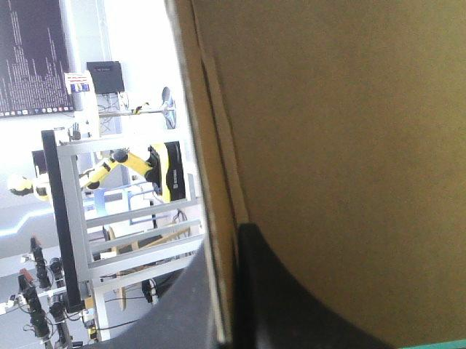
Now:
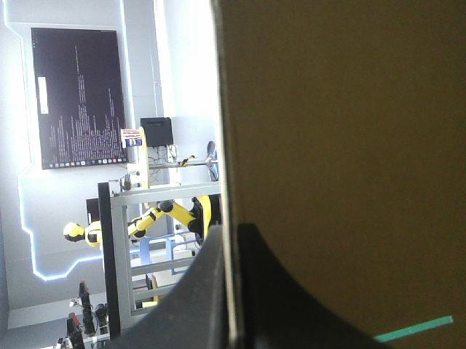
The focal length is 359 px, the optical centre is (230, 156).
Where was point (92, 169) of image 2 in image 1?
[36, 119]
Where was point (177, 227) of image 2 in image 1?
[133, 178]
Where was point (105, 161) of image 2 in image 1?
[49, 109]
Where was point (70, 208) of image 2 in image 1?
[15, 161]
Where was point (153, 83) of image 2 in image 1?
[98, 22]
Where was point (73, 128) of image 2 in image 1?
[10, 73]
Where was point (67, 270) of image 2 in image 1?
[16, 224]
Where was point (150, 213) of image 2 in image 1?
[103, 164]
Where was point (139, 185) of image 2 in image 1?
[89, 134]
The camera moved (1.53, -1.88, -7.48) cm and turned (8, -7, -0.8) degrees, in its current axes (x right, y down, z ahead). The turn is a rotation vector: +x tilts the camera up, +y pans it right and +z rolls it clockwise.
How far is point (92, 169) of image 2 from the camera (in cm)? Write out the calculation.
In image 1: (36, 119)
Lens distortion: small
Without the rotation = (36, 119) rotated by (-8, 7, 0.8) degrees = (90, 168)
Shift in x = 90 - 92 = -2 px, too small to triangulate
Depth by eye ≈ 468.4 cm
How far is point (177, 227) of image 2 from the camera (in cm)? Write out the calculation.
In image 1: (133, 178)
Lens distortion: small
Without the rotation = (133, 178) rotated by (-8, 7, 0.8) degrees = (177, 227)
Shift in x = 177 - 177 = 0 px, too small to triangulate
Depth by eye ≈ 425.8 cm
